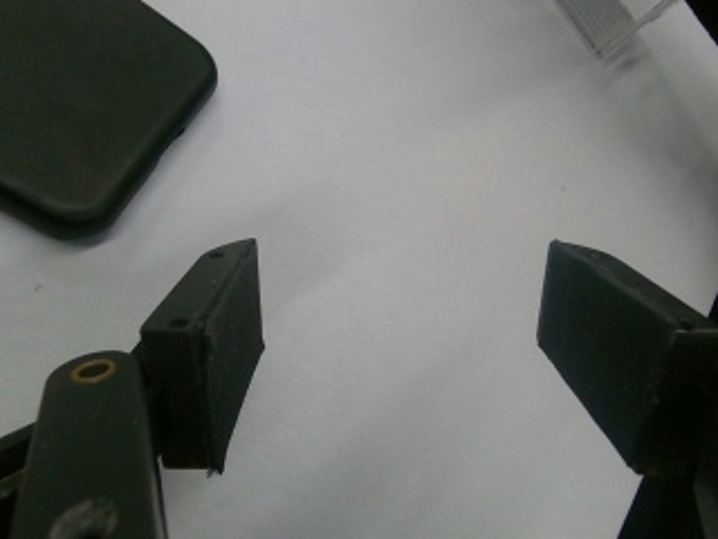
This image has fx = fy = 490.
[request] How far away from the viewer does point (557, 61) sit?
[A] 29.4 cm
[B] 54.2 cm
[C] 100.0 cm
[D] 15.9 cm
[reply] [A] 29.4 cm
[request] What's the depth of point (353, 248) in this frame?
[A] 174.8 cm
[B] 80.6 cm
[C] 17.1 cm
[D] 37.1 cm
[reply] [C] 17.1 cm
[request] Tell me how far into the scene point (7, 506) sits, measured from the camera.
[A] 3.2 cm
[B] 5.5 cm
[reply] [B] 5.5 cm
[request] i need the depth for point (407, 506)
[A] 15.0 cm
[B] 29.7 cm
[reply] [A] 15.0 cm
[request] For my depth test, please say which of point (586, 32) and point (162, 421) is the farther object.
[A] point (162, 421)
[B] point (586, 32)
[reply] [B] point (586, 32)
